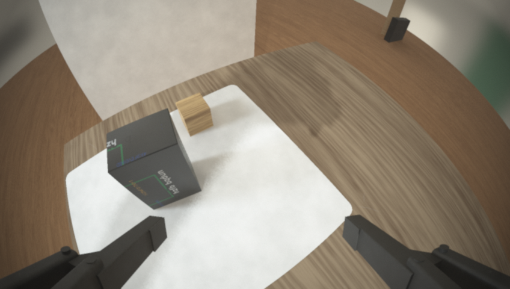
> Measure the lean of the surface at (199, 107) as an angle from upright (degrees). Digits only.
90
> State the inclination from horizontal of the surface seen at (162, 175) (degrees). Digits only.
90
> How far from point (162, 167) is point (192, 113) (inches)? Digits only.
4.5
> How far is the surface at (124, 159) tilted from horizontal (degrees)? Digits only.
0
